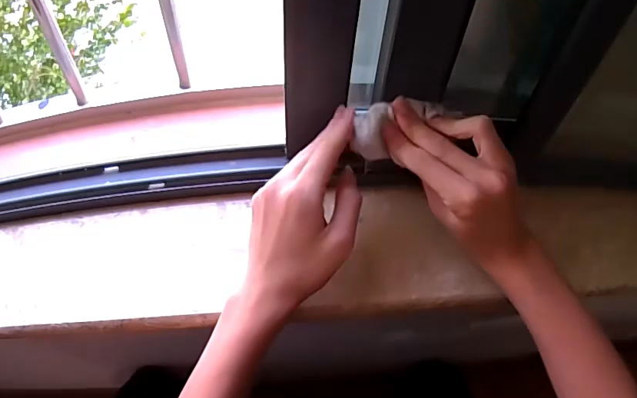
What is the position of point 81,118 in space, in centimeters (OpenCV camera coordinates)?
(-30.9, -11.8, 56.2)

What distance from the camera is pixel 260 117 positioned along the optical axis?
1.777ft

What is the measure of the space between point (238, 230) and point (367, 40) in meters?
0.21

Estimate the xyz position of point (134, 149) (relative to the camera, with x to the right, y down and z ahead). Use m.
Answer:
(-0.216, -0.065, 0.526)

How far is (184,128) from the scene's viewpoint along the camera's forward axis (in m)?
0.54

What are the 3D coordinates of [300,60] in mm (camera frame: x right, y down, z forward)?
(-15, -118, 387)

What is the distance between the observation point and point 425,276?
434mm

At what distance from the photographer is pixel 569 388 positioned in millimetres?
354

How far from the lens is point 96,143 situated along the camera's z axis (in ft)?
1.75

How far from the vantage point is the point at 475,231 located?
14.79 inches

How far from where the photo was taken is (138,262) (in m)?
0.43

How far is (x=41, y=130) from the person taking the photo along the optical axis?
0.55 metres

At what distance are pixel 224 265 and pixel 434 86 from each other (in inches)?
9.68

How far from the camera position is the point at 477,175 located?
1.203ft
